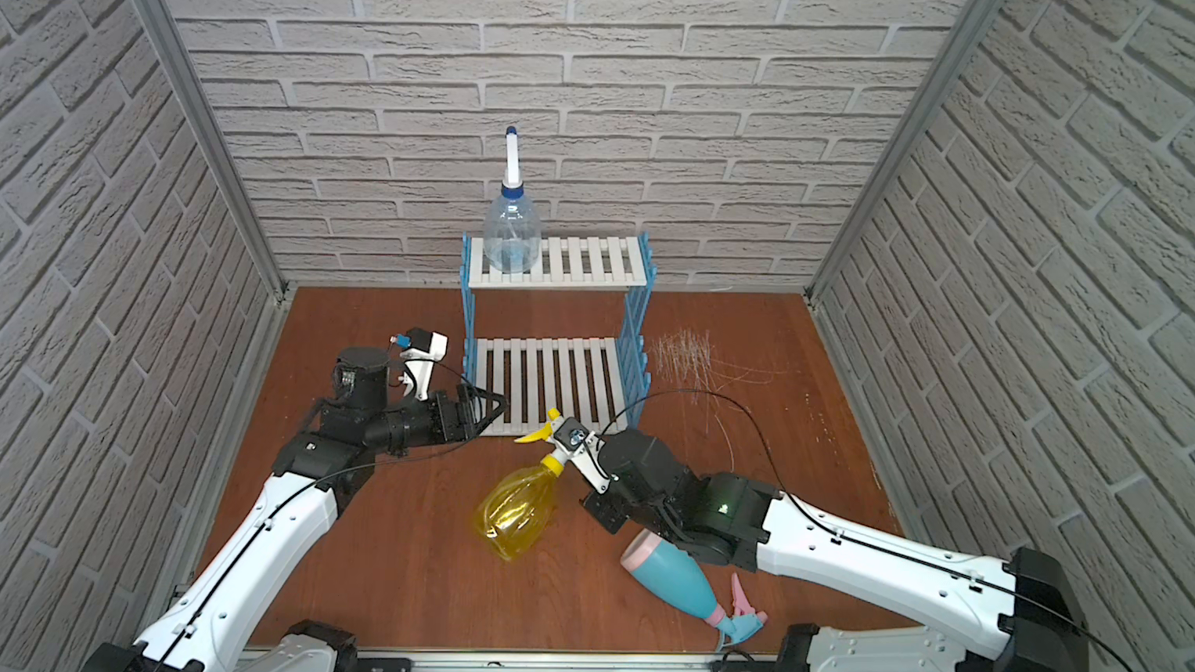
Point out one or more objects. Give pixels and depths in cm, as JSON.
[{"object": "clear spray bottle blue cap", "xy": [512, 232], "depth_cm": 88.8}, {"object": "pile of thin dry straws", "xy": [689, 353], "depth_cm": 112.3}]
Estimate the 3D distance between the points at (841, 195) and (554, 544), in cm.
84.8
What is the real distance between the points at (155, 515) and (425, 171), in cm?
72.2
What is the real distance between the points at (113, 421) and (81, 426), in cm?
5.7
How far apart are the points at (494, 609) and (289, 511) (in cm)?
42.8
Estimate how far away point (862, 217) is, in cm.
108.5
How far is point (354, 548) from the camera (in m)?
0.869
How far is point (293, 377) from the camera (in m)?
1.078
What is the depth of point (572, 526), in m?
0.899
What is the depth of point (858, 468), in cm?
97.4
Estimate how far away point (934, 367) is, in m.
0.921
